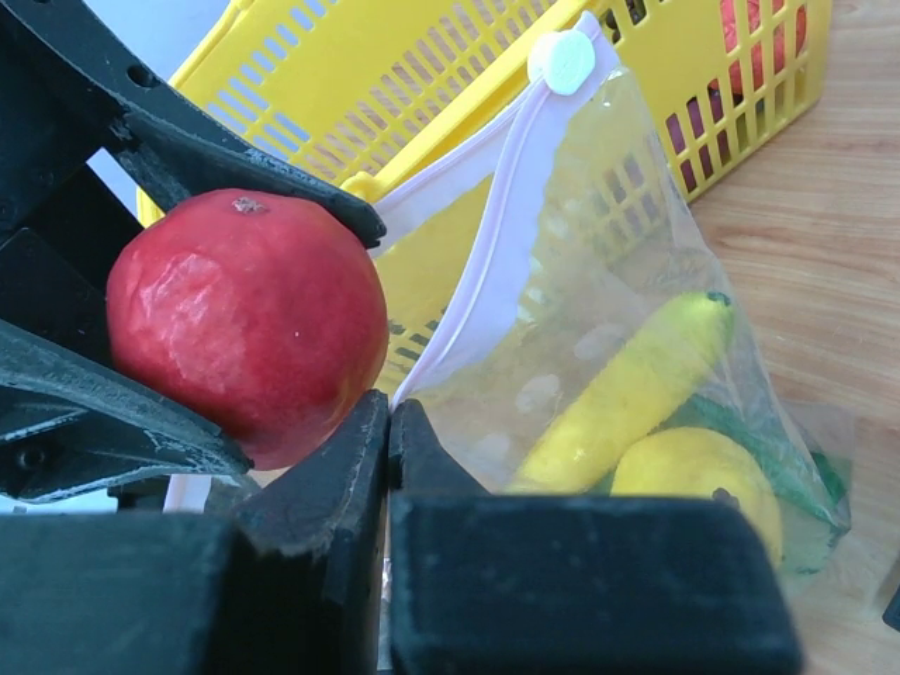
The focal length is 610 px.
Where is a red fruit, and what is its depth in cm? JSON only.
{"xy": [245, 296], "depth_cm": 13.1}
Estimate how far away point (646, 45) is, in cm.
31.6
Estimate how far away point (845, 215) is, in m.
0.39
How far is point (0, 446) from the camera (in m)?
0.16
